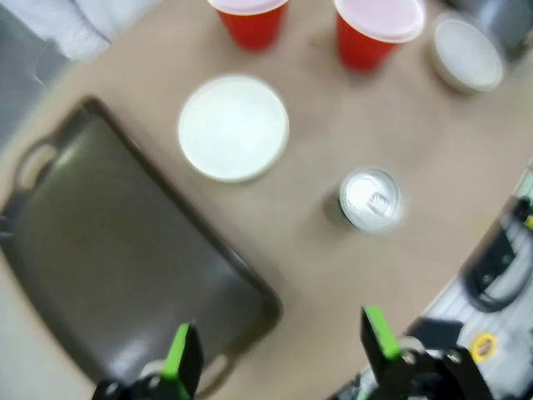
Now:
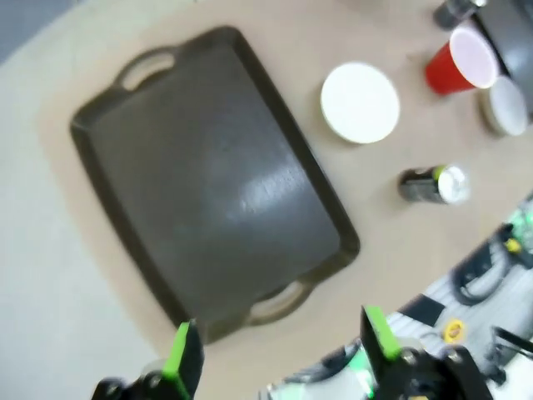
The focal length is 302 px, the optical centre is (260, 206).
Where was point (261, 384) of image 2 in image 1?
out of view
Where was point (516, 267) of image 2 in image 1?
out of view
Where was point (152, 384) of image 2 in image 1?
on the gripper
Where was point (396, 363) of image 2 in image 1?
on the gripper
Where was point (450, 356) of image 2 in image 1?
on the gripper
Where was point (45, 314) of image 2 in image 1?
out of view
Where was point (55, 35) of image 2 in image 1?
out of view
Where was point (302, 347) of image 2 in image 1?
out of view
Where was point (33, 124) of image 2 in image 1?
out of view
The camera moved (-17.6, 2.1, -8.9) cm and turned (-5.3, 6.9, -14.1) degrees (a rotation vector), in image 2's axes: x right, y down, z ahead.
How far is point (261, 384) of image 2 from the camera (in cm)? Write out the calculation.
Match in image 1: out of view, so can't triangulate
Estimated depth ~ 44.3 cm
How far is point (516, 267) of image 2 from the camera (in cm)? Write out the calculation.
Match in image 1: out of view, so can't triangulate
Estimated depth ~ 64.1 cm
